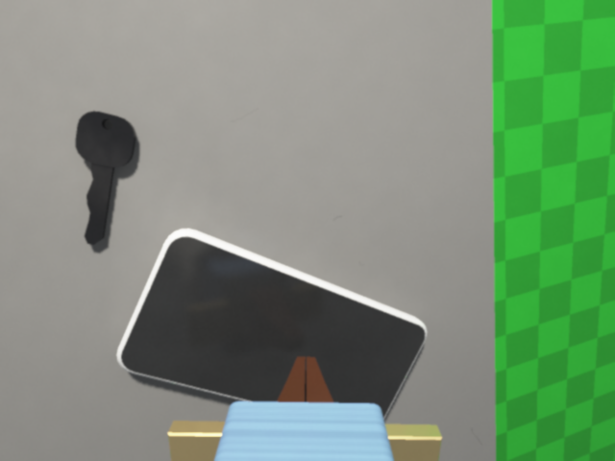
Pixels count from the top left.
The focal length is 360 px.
From the gripper's perspective, how far above or below its aim is the phone at [261, 327]?

up by 1.7 cm

Which do the jaws come closer to, the key at [103, 161] or the surface at [519, 334]?

the key at [103, 161]

I need the distance from the fingertips to the surface at [552, 94].

19.4 cm

What is the lateral distance, with direction, from the gripper tips to the phone at [261, 327]?

left by 2.1 cm

Could you estimate how far the surface at [417, 80] is from the fingertips of the gripper?

14.6 cm

So how far away from us is the phone at [261, 327] in this picture?

17.0 cm

